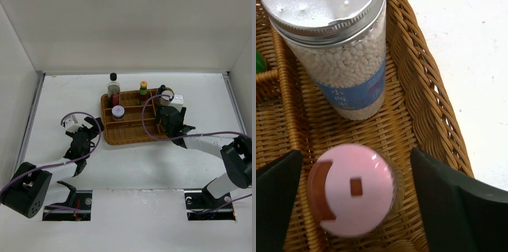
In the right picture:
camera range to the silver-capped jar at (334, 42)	4 inches.
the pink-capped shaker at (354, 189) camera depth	5 inches.
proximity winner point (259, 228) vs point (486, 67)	Point (259, 228).
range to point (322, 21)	4 inches.
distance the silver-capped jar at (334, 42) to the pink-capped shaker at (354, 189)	3 inches.
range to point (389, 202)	5 inches.
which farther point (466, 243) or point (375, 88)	Point (375, 88).
